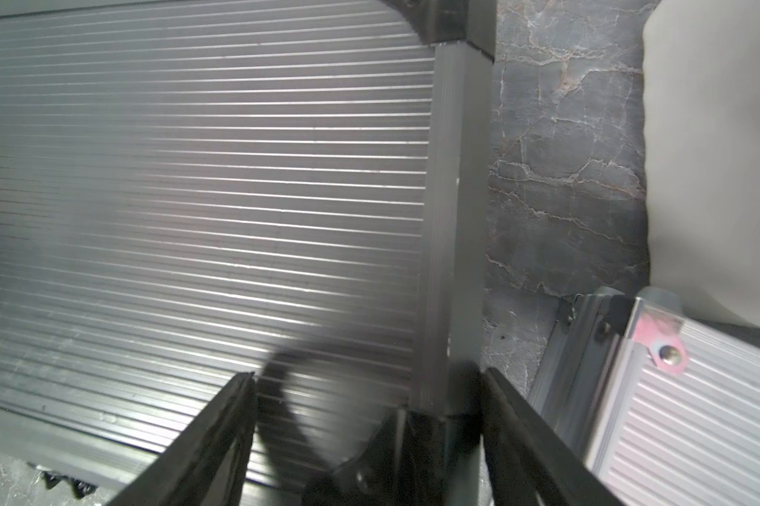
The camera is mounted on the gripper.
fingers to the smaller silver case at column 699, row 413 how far 110 millimetres.
